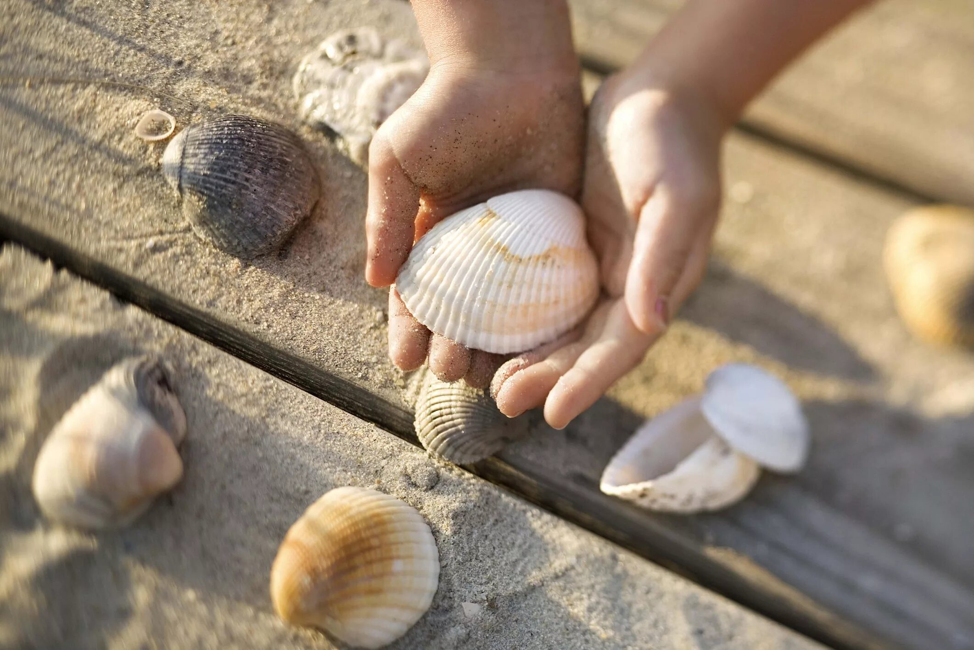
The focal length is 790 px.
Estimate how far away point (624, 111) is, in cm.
28.8
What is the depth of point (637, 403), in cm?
31.0
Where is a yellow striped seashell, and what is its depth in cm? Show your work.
Position in the image: (503, 272)
Edges: (403, 299), (590, 251)
Apparent size = √((590 − 403)² + (299 − 251)²) = 193 px
Real size ≈ 6.3 cm
Depth = focal length × real size ÷ apparent size = 790 × 6.3 ÷ 193 = 25.8 cm
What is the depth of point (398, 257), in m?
0.254
